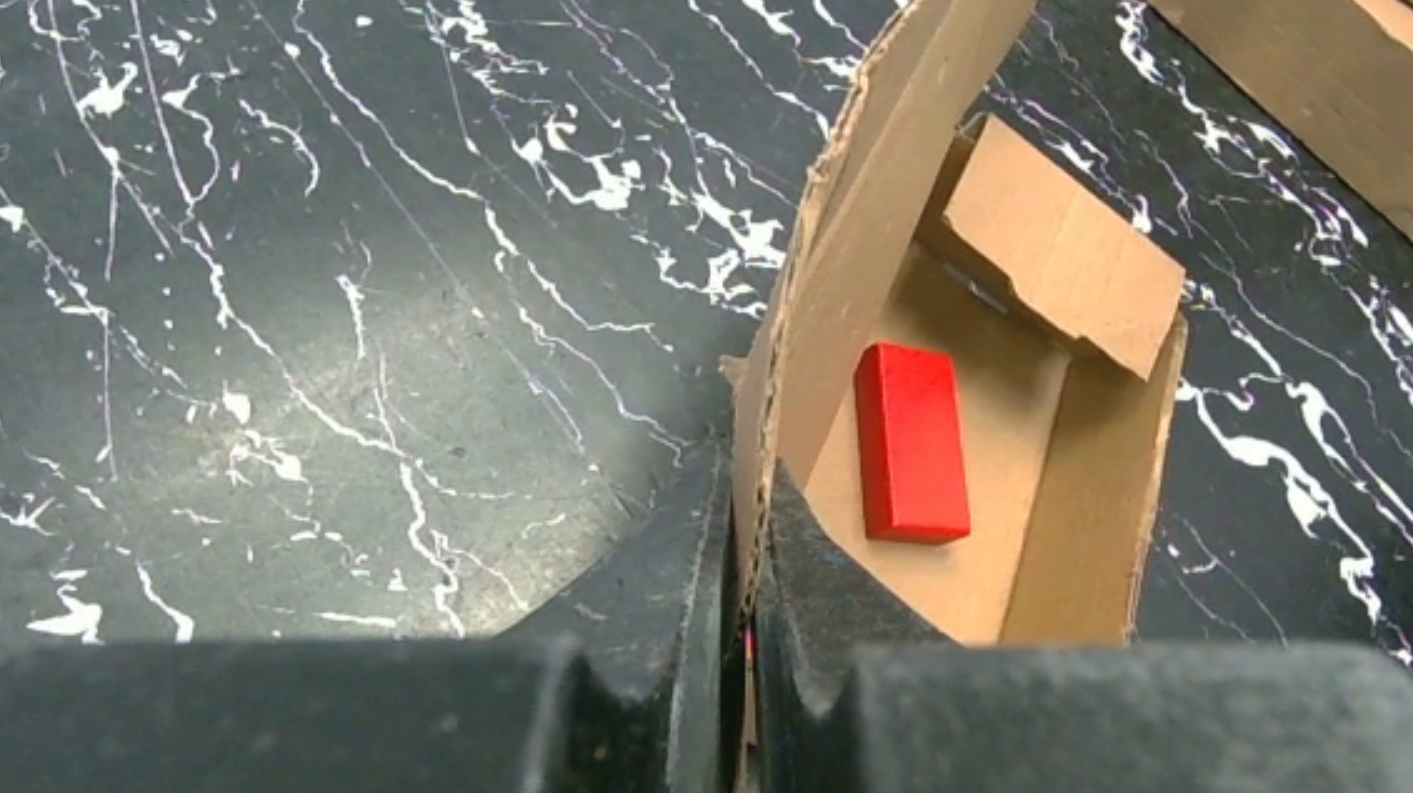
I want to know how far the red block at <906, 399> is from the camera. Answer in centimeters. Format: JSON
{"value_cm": 29.3}
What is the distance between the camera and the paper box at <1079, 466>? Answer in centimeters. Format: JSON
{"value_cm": 30.9}
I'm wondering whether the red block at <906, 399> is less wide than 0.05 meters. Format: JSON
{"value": true}
